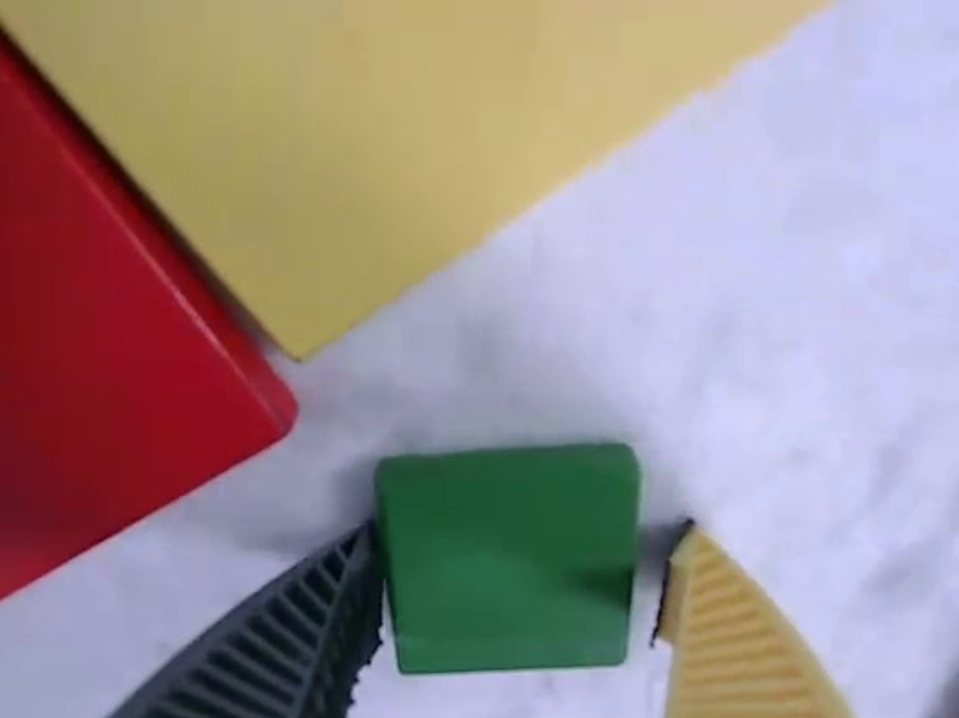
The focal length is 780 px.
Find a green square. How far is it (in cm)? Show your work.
Location: (507, 555)
Edge pixels: (385, 566), (638, 552)
Size in pixels = √((638 − 385)² + (566 − 552)²) = 253 px
Real size ≈ 3.6 cm
Depth = focal length × real size / size in pixels = 780 × 3.6 / 253 = 11.1 cm
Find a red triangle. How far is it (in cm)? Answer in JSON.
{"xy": [49, 345], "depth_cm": 9.4}
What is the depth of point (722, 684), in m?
0.092
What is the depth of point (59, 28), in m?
0.077
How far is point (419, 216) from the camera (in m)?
0.086
